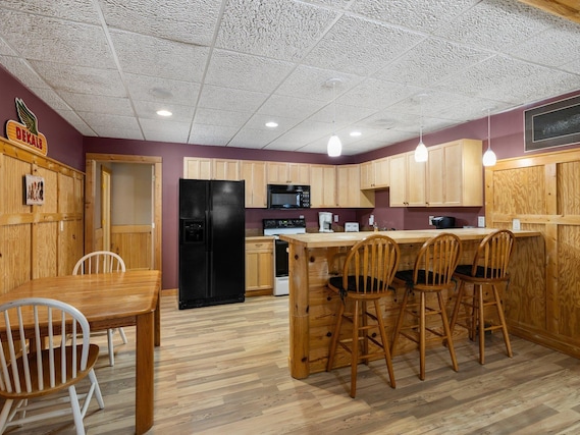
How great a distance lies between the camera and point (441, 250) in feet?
7.62

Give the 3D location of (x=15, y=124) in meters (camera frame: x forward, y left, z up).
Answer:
(2.39, 2.21, 0.75)

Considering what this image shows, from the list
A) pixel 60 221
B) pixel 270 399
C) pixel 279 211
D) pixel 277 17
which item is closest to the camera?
pixel 277 17

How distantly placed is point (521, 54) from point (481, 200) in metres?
1.83

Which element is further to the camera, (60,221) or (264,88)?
(60,221)

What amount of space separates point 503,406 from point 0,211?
377 centimetres

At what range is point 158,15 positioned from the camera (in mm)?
1672

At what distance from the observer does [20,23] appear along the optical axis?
1.72 metres

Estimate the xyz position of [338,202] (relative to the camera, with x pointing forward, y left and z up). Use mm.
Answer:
(5499, -896, 282)

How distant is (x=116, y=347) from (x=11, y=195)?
1.65m

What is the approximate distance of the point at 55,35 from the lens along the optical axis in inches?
72.3

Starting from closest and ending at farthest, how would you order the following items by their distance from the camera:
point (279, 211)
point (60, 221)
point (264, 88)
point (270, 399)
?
point (270, 399)
point (264, 88)
point (60, 221)
point (279, 211)

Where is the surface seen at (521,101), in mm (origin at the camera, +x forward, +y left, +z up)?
(3016, -2309, 1161)

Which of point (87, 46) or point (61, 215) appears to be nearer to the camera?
point (87, 46)

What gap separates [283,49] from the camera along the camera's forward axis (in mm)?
2036

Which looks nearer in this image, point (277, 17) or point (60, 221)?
point (277, 17)

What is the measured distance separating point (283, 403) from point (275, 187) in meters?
3.44

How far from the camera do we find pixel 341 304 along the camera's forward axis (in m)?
2.35

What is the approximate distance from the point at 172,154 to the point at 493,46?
4202mm

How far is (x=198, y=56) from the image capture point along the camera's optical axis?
6.95 ft

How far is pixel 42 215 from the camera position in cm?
282

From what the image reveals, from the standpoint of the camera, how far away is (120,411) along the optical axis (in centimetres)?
200

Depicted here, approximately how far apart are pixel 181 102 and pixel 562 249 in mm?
3972
